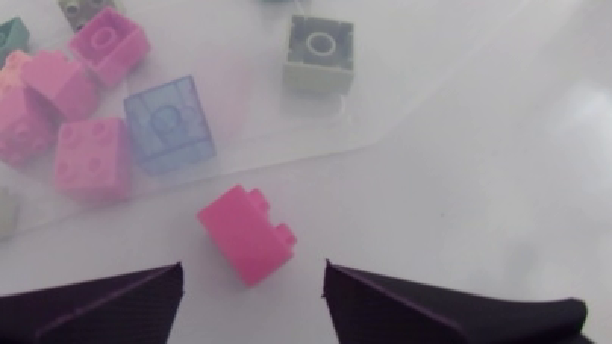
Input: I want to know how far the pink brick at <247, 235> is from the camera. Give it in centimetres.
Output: About 11.0 cm.
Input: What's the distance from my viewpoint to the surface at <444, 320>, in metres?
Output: About 0.050 m from the camera.
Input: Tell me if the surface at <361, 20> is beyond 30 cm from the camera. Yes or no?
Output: No
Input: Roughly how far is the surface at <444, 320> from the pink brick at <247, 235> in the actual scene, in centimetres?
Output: It's about 7.4 cm.
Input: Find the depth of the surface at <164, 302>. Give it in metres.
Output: Depth: 0.085 m.
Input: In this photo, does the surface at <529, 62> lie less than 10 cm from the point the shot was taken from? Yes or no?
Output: No
